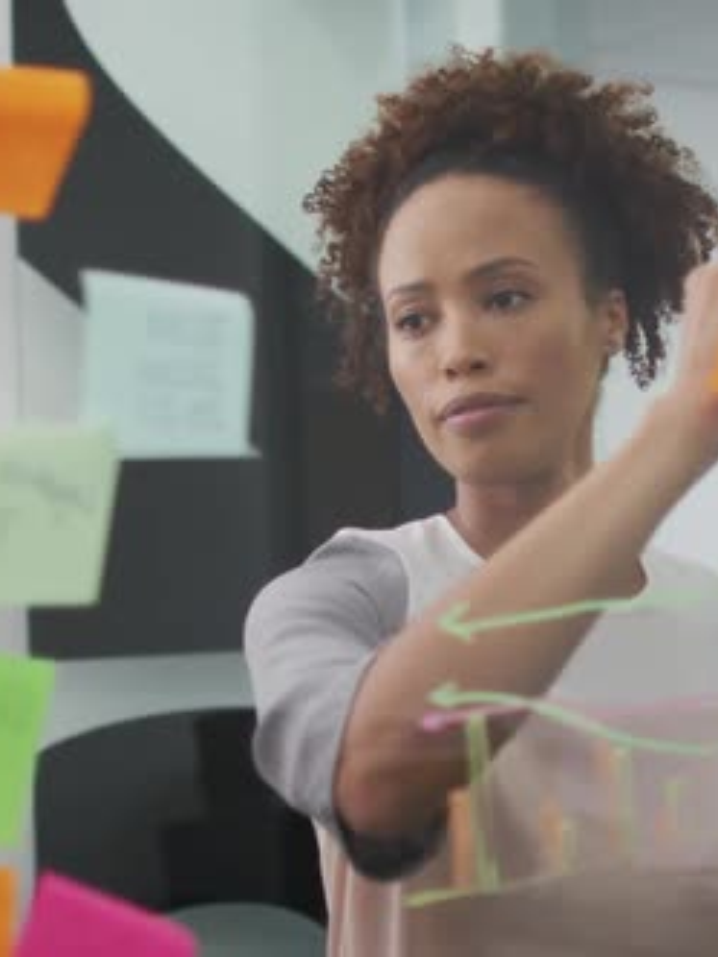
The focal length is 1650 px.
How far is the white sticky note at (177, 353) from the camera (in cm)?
96.9
